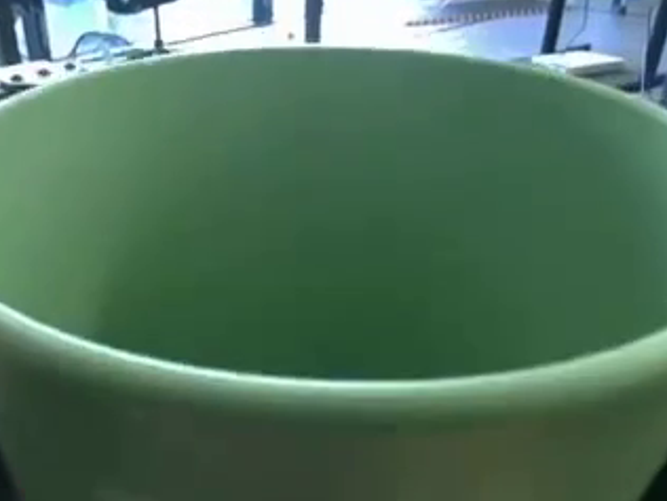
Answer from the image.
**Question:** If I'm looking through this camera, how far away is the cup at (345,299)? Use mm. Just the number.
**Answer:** 128

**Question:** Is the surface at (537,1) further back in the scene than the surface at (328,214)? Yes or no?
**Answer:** yes

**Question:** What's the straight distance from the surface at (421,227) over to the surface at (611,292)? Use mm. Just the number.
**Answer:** 34

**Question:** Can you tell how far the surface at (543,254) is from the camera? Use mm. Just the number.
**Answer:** 106

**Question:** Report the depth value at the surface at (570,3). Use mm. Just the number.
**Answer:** 4182

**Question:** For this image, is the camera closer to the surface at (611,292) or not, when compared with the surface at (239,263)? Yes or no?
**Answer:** yes

